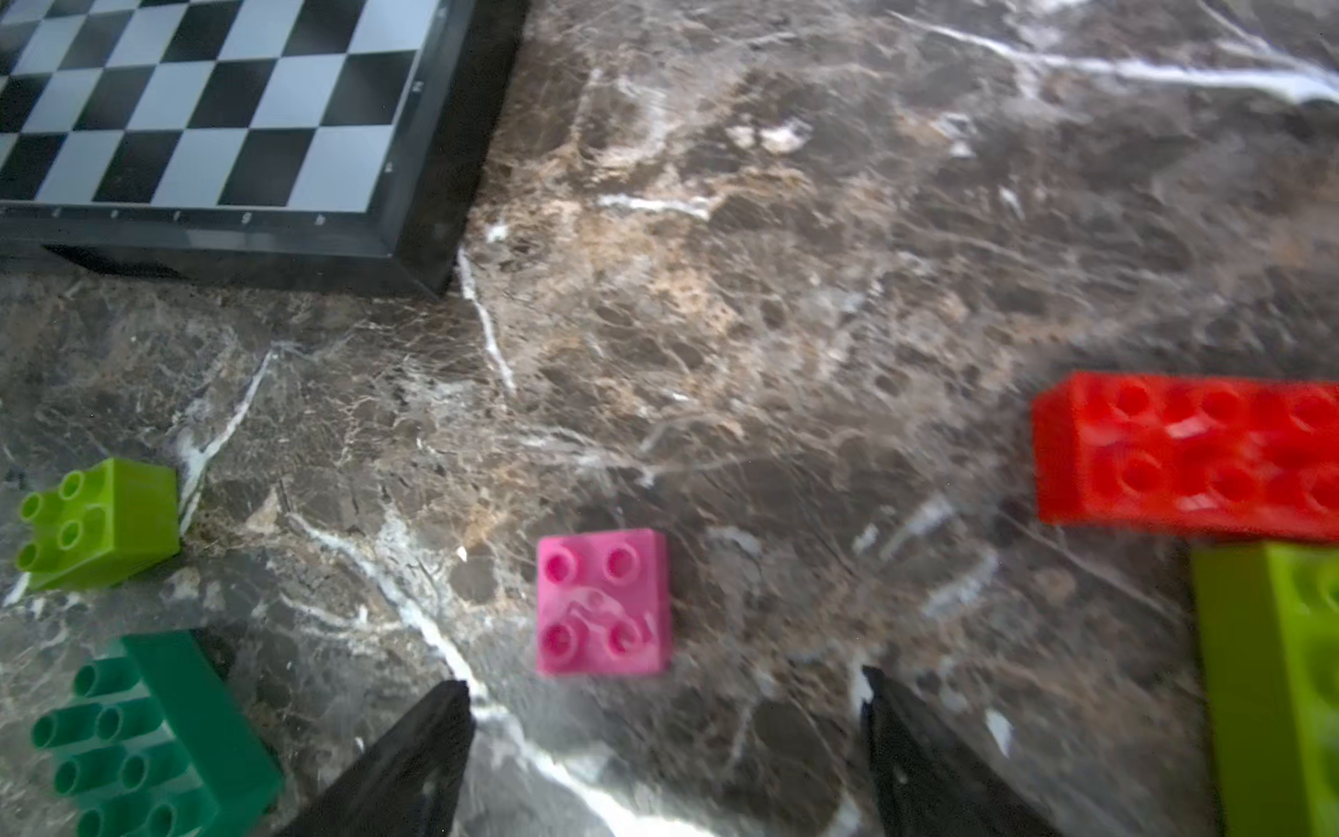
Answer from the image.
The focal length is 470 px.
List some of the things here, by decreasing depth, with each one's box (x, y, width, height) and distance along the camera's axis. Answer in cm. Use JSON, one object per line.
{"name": "lime green toy brick", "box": [31, 631, 251, 206], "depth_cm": 13.2}
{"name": "pink toy brick", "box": [537, 529, 135, 147], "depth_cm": 11.8}

